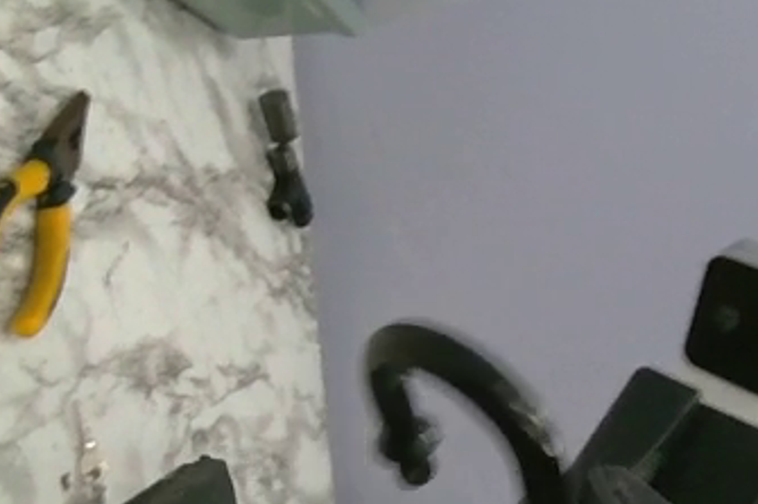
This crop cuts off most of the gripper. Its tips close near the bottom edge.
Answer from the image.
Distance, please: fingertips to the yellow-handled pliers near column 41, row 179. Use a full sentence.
Distance from the claw tips to the yellow-handled pliers near column 41, row 179 is estimated at 35.0cm.
